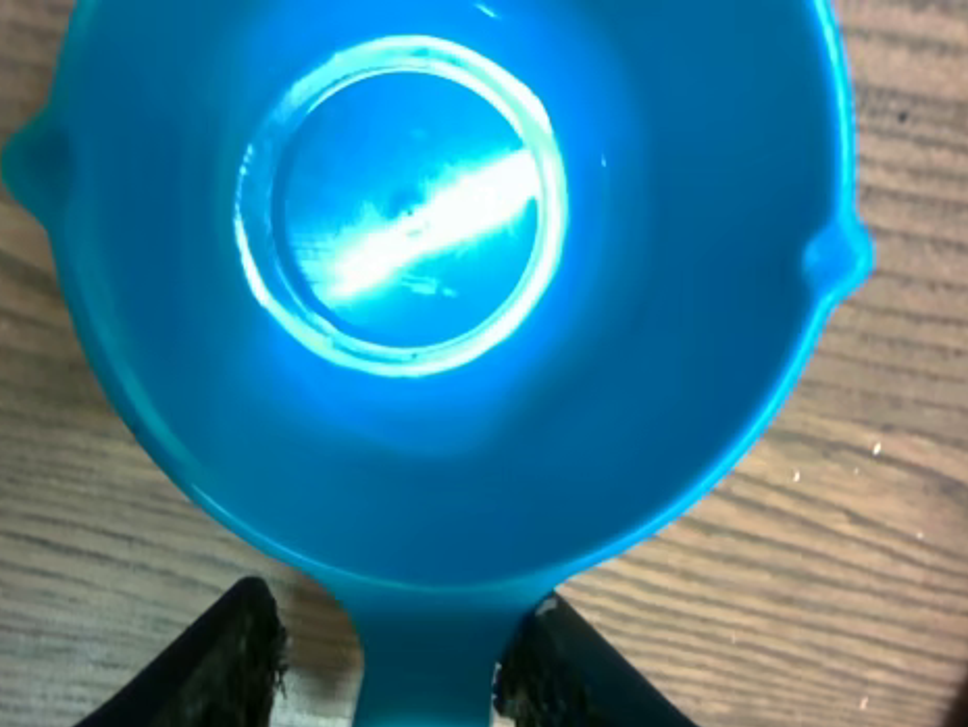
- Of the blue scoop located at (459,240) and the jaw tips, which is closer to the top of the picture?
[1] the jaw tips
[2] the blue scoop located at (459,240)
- [2]
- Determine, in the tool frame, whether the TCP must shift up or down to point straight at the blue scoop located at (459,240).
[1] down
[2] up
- [2]
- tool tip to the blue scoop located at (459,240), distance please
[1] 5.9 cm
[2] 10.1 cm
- [1]
